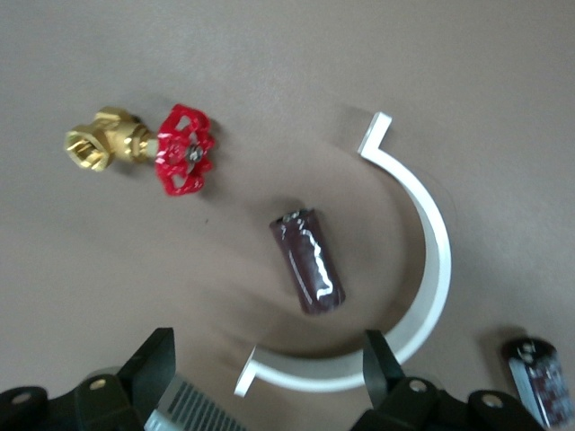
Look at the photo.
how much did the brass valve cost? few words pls Can't tell from a photo
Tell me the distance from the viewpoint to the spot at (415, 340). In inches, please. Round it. From where the picture was taken, the spot at (415, 340) is about 8 in away.
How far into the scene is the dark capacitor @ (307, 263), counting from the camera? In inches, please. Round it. From where the picture was taken, the dark capacitor @ (307, 263) is about 8 in away.
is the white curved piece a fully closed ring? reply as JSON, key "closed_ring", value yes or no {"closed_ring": "no"}
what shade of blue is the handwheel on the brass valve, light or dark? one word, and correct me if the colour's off Red
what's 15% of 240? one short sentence 15% of 240 is 36.
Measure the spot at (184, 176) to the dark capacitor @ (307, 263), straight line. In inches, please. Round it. The actual distance between the spot at (184, 176) and the dark capacitor @ (307, 263) is close to 3 in.
